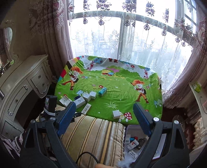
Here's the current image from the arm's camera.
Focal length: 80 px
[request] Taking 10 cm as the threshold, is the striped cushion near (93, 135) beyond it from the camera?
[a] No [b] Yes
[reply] b
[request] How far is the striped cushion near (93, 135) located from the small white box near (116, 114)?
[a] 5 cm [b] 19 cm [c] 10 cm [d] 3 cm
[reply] b
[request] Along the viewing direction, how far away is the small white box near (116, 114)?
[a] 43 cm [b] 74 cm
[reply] a
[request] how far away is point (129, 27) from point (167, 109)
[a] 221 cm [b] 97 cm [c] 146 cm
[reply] c
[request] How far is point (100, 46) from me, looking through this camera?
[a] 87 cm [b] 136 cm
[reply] a
